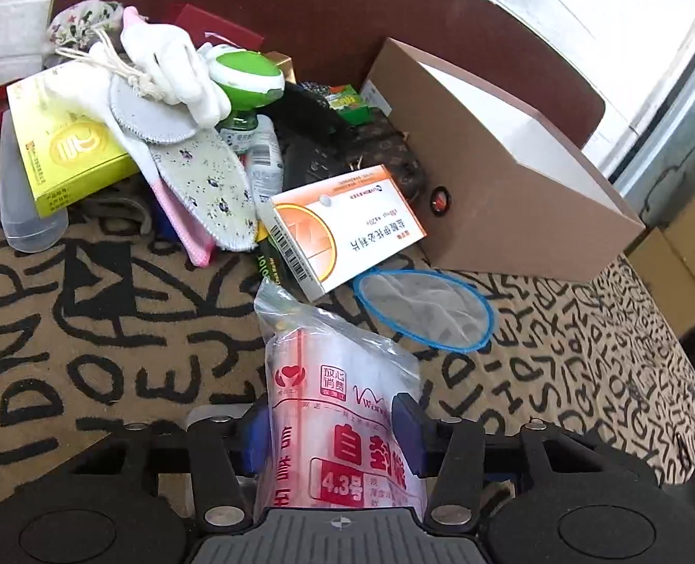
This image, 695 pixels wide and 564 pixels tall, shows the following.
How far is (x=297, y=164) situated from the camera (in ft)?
0.975

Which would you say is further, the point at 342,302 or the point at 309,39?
the point at 309,39

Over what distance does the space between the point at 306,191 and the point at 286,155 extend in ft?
0.282

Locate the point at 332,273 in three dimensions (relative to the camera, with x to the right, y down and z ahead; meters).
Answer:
(-0.009, -0.005, 0.226)

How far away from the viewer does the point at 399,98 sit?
1.197 feet

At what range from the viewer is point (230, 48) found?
0.241m

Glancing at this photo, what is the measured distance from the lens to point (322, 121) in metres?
0.316

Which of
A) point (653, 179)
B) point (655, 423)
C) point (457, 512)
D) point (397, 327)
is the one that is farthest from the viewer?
point (653, 179)

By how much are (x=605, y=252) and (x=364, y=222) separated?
0.334 metres

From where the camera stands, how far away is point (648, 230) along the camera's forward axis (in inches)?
43.10

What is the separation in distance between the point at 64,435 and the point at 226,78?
0.766 feet

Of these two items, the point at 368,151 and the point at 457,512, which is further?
the point at 368,151

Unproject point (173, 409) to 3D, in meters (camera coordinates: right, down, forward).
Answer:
(-0.078, 0.056, 0.153)

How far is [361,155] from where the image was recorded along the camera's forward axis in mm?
331

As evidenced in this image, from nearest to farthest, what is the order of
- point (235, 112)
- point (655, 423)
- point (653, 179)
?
point (235, 112), point (655, 423), point (653, 179)

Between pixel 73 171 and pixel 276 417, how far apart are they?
0.525ft

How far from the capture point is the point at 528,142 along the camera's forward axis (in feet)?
1.801

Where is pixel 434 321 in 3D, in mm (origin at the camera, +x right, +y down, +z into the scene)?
(60, 27, 259)

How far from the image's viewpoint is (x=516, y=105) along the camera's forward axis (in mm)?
507

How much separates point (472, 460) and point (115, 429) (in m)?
0.143

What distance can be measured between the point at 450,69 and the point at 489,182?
0.895 ft

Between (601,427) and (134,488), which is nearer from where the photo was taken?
(134,488)

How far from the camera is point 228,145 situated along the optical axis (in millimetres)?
249
